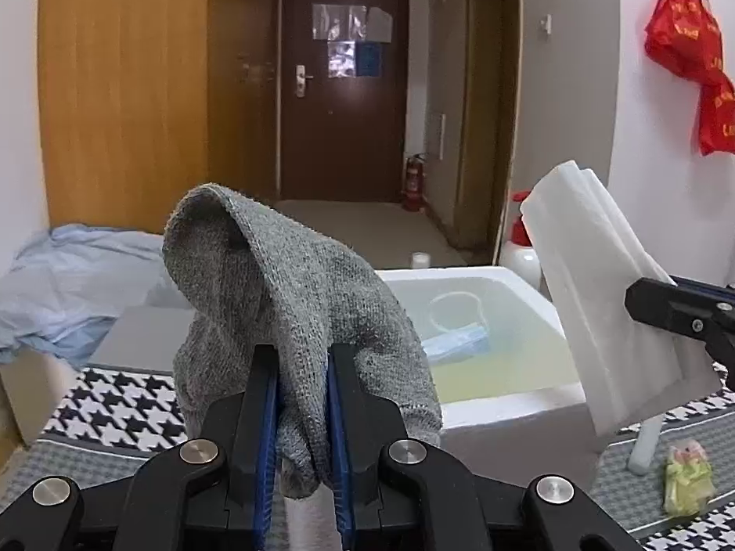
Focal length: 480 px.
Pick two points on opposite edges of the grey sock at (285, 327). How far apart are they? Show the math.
True span ≈ 6.9 cm
Opposite edges: (174, 373), (387, 286)
Span in pixels = √((387 - 174)² + (373 - 286)²) = 230 px
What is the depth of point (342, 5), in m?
3.575
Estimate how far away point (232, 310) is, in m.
0.128
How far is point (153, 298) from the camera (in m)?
1.214
